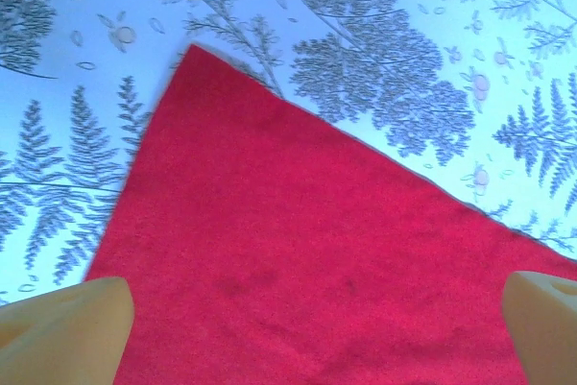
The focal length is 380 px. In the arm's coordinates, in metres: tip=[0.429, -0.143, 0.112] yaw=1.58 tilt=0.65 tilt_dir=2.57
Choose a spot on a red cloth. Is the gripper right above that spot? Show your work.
Red cloth: at (283, 255)
Spot straight below the gripper: (242, 241)
Gap right in the image ≈ 0.021 m
Gap up in the image ≈ -0.008 m
Image right, in the arm's axes = (cos(yaw), sin(yaw)) = (cos(1.58), sin(1.58)) = (-0.009, 1.000)
Image up, in the arm's axes = (-sin(yaw), cos(yaw)) = (-1.000, -0.009)
Move = gap right × image right + gap up × image up = 0.021 × (-0.009, 1.000) + (-0.008) × (-1.000, -0.009) = (0.008, 0.021) m
Target = tip + move = (0.429, -0.143) + (0.008, 0.021) = (0.437, -0.122) m
Length of the move = √(0.008² + 0.021²) = 0.022 m
Lined up (within 0.02 m)? 0.022 ≥ 0.02, so no
